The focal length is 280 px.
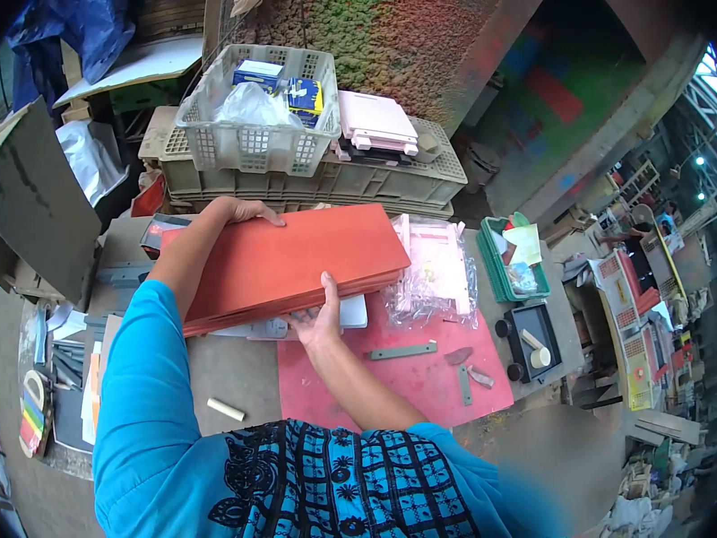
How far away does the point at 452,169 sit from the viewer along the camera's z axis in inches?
34.51

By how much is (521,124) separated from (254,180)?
196.0 centimetres

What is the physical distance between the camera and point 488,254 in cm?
81.4

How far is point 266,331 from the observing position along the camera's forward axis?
0.481m

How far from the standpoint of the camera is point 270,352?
1.838ft

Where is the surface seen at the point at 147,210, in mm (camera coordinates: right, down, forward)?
(-830, -237, 835)

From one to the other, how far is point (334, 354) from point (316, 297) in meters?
0.101

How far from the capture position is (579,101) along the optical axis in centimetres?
118.6

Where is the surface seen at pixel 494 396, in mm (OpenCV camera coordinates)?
(381, 353, 640)

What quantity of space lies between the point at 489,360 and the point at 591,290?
1.616 metres

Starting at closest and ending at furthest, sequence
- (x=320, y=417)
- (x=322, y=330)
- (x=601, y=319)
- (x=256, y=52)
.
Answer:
(x=322, y=330)
(x=320, y=417)
(x=256, y=52)
(x=601, y=319)

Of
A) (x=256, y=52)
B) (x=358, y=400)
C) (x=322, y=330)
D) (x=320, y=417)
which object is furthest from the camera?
(x=256, y=52)

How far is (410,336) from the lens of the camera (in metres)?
0.656

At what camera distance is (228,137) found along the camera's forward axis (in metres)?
0.488

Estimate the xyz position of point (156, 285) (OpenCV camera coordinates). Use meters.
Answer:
(-0.215, 0.016, 0.235)

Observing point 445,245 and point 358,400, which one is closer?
point 358,400

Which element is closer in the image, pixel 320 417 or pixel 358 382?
pixel 358 382

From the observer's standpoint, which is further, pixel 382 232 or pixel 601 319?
pixel 601 319

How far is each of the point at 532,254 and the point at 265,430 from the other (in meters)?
0.892

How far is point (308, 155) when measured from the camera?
0.576 metres

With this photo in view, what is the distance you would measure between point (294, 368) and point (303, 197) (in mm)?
536

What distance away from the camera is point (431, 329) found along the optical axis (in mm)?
679

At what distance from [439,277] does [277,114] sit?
565mm
